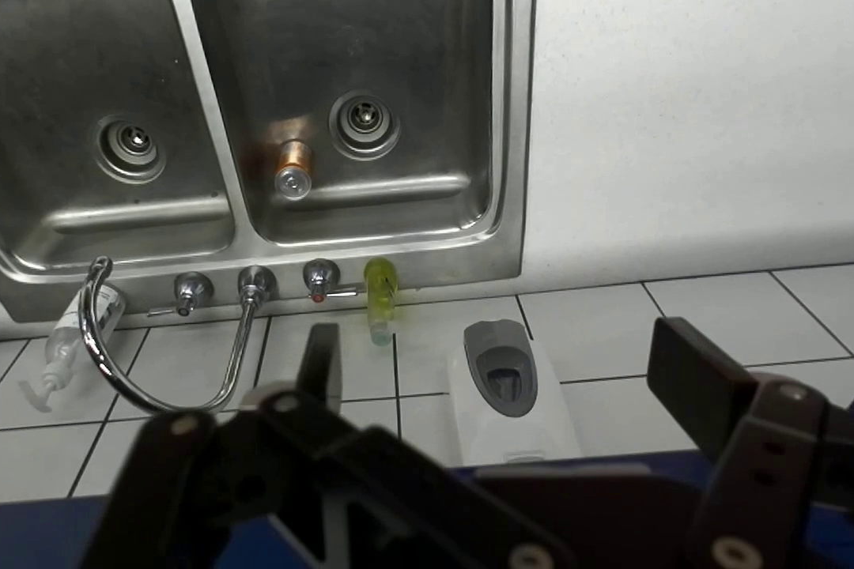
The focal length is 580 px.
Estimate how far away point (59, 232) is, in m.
0.973
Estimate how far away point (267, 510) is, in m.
0.117
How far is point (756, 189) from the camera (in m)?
0.832
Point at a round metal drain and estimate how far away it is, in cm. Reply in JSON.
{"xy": [126, 148], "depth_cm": 91.8}
